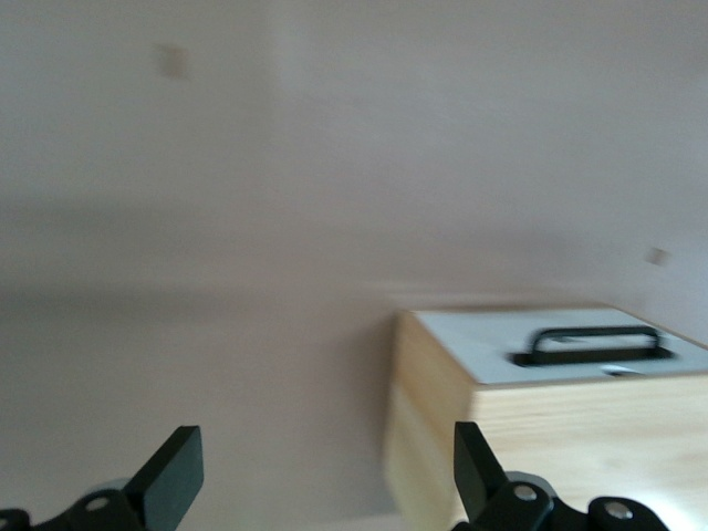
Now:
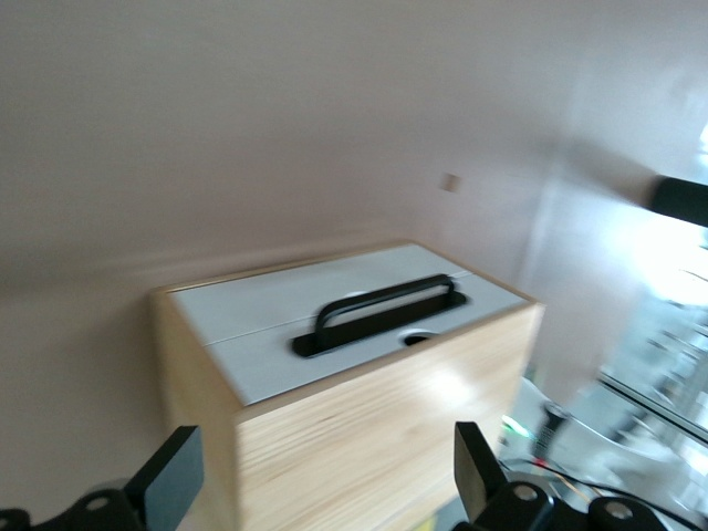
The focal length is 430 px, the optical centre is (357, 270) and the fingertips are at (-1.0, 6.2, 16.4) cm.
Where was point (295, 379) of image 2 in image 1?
[515, 377]
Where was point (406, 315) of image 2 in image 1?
[610, 356]
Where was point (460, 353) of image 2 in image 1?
[666, 397]
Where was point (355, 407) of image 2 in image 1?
[561, 414]
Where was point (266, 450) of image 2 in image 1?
[489, 423]
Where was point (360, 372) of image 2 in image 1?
[567, 383]
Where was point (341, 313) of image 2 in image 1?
[551, 341]
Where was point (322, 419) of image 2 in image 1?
[534, 414]
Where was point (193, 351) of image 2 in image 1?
[432, 350]
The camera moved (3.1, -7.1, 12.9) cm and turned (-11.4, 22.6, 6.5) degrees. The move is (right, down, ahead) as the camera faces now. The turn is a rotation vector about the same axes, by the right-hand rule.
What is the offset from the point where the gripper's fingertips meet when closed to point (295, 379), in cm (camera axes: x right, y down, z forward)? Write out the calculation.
Same point in image 1: (515, 377)
Lens distortion: small
Without the rotation = (515, 377) rotated by (11.4, -22.6, -6.5) degrees = (342, 277)
Shift in y = 277 − 379 = -102 px
Pixels from centre = 277 − 270 = 7 px
Depth = (focal length × move down − pixels from centre × move ahead) / shift = (430 × (-7.1) − 7 × 12.9) / (-102) = (-3053 − 90.3) / (-102) = -3143.3 / (-102) = 30.8 cm
Right of the camera = (x − centre x) × depth / focal length = (295 − 357) × 30.8 / 430 = -4.4 cm
Down from the camera = (y − centre y) × depth / focal length = (379 − 270) × 30.8 / 430 = 7.8 cm
From the fingertips = (right, down, depth) − fingertips = (-4.4, 7.8, 30.8) − (-1.0, 6.2, 16.4) = (-3.4, 1.6, 14.4) cm
Between the fingers? no
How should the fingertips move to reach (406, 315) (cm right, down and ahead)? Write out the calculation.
Same point in image 1: (610, 356)
Lens distortion: small
Without the rotation = (610, 356) rotated by (11.4, -22.6, -6.5) degrees = (417, 247)
Shift in y = 247 − 315 = -68 px
Pixels from centre = 247 − 270 = -23 px
Depth = (focal length × move down − pixels from centre × move ahead) / shift = (430 × (-7.1) − (-23) × 12.9) / (-68) = (-3053 − (-296.7)) / (-68) = -2756.3 / (-68) = 40.5 cm
Right of the camera = (x − centre x) × depth / focal length = (406 − 357) × 40.5 / 430 = 4.6 cm
Down from the camera = (y − centre y) × depth / focal length = (315 − 270) × 40.5 / 430 = 4.2 cm
From the fingertips = (right, down, depth) − fingertips = (4.6, 4.2, 40.5) − (-1.0, 6.2, 16.4) = (5.6, -2.0, 24.1) cm
Between the fingers? no
